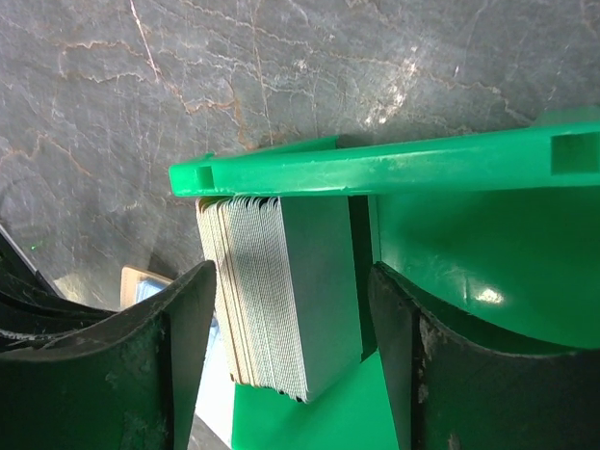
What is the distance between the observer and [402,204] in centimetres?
16.1

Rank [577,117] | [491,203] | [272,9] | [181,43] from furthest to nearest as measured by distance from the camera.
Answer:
1. [181,43]
2. [272,9]
3. [491,203]
4. [577,117]

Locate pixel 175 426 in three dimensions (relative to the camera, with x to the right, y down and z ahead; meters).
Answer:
(-0.033, 0.053, 0.099)

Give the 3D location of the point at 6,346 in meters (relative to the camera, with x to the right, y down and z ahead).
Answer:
(-0.174, 0.072, 0.220)

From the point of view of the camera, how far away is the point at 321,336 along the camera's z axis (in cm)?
15.1

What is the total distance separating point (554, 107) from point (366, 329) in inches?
4.48

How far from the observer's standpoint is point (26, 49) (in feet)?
0.959

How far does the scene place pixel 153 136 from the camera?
24.0 cm

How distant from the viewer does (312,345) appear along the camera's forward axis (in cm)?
14.8

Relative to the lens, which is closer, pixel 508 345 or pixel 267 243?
pixel 508 345

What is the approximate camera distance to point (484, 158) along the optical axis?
71 mm

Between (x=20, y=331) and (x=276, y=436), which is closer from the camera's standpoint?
(x=276, y=436)

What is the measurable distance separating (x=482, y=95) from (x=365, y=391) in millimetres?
127

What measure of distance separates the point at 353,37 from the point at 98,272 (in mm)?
297

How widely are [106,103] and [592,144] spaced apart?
27.6cm

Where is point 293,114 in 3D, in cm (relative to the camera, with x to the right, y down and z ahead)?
(-0.3, -5.3, 18.0)

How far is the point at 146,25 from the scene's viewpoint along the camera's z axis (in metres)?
0.215

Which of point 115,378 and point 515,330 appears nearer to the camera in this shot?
point 115,378

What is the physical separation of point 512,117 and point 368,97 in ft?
0.181

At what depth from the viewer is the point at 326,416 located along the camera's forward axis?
153mm

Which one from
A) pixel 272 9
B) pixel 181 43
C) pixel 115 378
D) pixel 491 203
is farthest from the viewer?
pixel 181 43

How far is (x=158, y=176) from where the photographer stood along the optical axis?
249mm

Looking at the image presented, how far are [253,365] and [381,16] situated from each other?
15.2 centimetres
